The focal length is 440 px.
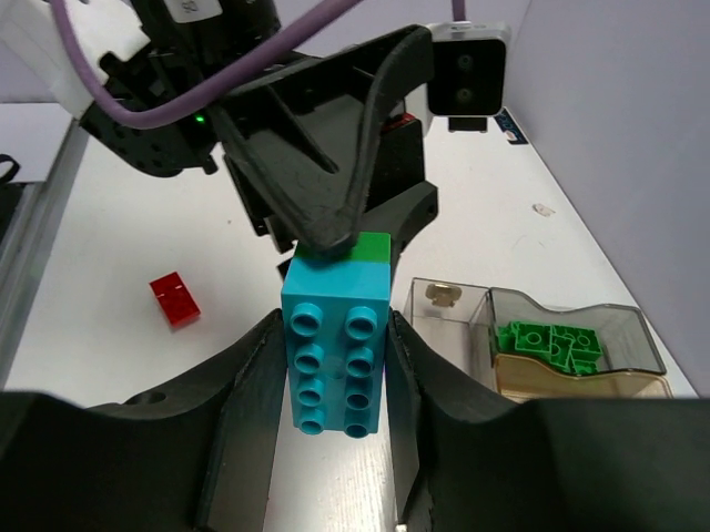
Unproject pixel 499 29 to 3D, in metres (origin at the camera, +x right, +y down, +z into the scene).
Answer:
(0.073, -0.124, 0.219)

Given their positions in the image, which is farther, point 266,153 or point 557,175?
point 557,175

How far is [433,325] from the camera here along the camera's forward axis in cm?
49.2

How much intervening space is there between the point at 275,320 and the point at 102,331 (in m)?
0.406

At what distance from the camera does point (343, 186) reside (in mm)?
144

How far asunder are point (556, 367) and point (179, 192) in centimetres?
51.0

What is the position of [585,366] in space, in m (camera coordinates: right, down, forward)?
(0.244, 0.100, 0.458)

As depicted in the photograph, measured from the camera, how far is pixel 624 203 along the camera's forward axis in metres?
0.547

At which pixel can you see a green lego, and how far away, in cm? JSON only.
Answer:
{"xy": [362, 246], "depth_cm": 14.2}

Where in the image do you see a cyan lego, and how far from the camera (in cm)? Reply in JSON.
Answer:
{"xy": [336, 344], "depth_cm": 13.8}

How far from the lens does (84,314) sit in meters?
0.465

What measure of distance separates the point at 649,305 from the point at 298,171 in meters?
0.532

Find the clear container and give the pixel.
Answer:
(577, 382)

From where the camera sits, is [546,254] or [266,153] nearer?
[266,153]

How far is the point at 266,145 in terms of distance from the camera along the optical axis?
0.528 ft

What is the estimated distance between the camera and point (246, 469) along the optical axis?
92mm

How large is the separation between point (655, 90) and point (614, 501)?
1.982ft

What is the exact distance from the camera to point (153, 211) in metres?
0.567

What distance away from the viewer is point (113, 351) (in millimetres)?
441

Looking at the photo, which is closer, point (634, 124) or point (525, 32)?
point (634, 124)
